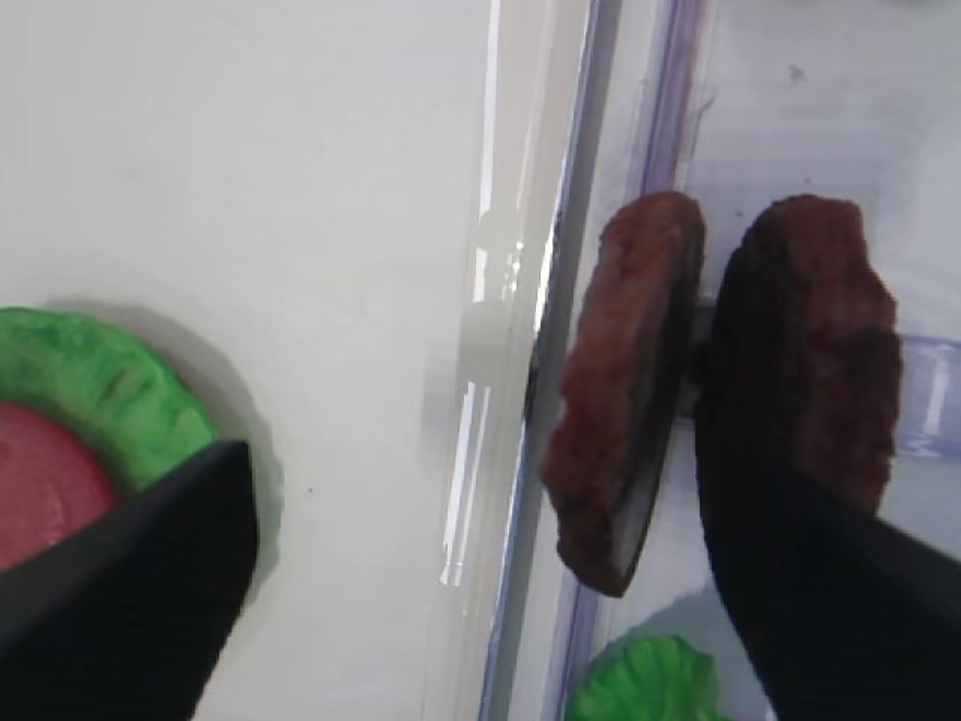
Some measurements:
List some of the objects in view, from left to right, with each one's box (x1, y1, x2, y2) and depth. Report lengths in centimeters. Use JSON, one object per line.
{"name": "red toy tomato slice", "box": [0, 403, 117, 571], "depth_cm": 20.5}
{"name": "green toy lettuce", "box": [0, 308, 216, 494], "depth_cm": 21.0}
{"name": "clear plastic container", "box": [505, 0, 961, 721], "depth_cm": 20.9}
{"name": "brown toy meat", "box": [541, 192, 704, 596], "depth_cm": 12.8}
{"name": "green toy lettuce", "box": [566, 635, 730, 721], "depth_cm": 21.3}
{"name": "brown toy meat", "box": [697, 195, 901, 526], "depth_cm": 12.6}

